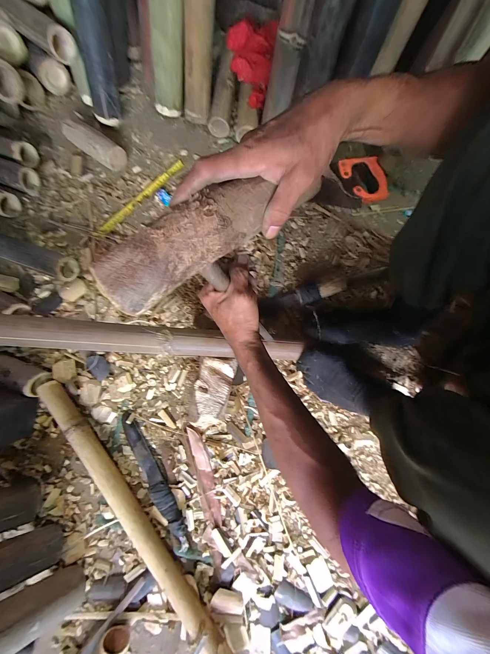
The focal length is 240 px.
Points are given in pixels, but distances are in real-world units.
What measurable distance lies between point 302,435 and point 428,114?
362 millimetres

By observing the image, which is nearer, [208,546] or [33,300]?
[208,546]

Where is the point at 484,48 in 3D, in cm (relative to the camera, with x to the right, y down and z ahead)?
(48.7, -56.6, 48.8)

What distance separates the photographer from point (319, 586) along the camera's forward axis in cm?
46.1

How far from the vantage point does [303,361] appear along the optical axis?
48.9 centimetres

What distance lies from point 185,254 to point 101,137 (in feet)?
1.937

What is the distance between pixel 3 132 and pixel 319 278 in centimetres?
89.4

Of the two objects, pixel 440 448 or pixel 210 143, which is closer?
pixel 440 448

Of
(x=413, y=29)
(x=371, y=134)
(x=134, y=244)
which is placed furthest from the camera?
(x=413, y=29)

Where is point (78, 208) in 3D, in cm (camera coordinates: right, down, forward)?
(-42.3, -30.1, 61.0)

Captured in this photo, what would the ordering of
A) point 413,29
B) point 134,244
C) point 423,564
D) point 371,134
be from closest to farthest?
point 423,564 < point 134,244 < point 371,134 < point 413,29

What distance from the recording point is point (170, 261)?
0.766 feet

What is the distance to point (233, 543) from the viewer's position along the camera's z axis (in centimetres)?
47.4

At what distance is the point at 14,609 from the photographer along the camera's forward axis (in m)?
0.370

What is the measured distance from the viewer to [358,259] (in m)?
0.585

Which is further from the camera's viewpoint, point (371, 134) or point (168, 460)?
point (168, 460)

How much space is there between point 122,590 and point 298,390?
0.518 m

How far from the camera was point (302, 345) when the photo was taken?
489 mm

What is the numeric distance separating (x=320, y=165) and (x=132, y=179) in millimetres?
592

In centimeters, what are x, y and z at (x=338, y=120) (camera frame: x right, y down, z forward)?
(8.1, -17.9, 20.8)

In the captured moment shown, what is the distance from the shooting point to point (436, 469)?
0.476 ft

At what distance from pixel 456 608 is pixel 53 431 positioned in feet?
2.165

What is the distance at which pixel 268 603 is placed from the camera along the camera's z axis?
0.459 metres
